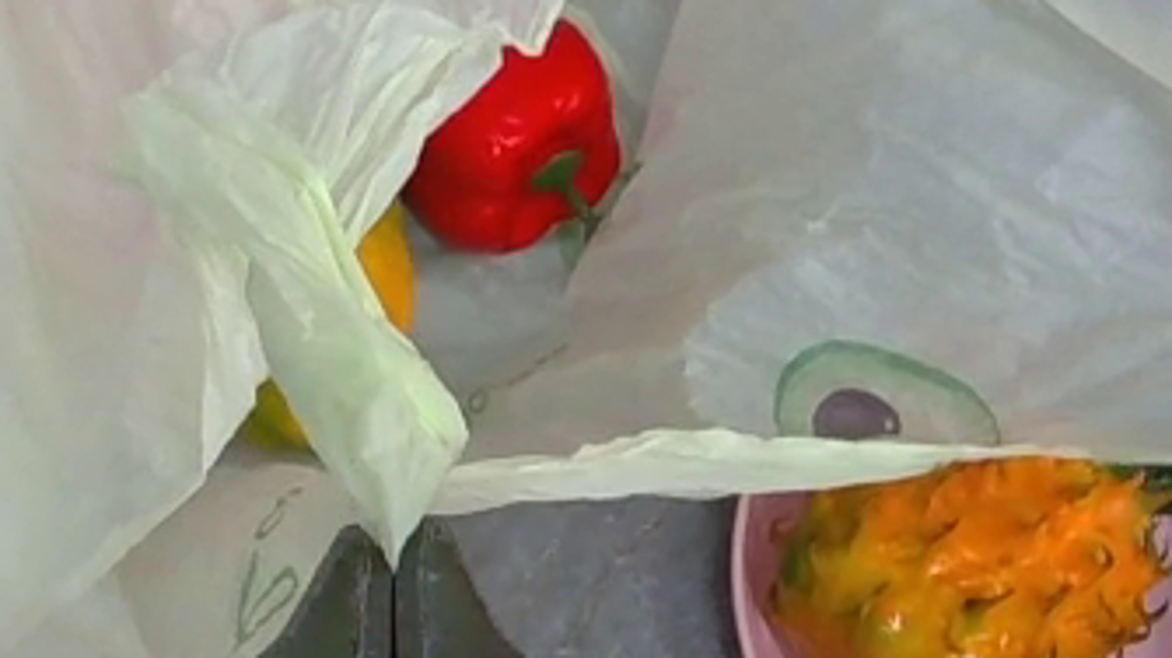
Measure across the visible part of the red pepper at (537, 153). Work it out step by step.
Physical span ≈ 7.5 cm
Edge pixels: (453, 247), (608, 76)
Apparent span = √((608 - 453)² + (247 - 76)²) = 231 px
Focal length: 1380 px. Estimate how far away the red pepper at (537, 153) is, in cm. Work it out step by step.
Distance = focal length × physical span / apparent span = 1380 × 7.5 / 231 = 44.8 cm
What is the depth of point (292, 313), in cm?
14.0
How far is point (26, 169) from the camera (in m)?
0.275
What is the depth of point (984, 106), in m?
0.329
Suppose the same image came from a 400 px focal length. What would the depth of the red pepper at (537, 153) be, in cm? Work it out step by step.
Distance = focal length × physical span / apparent span = 400 × 7.5 / 231 = 13.0 cm
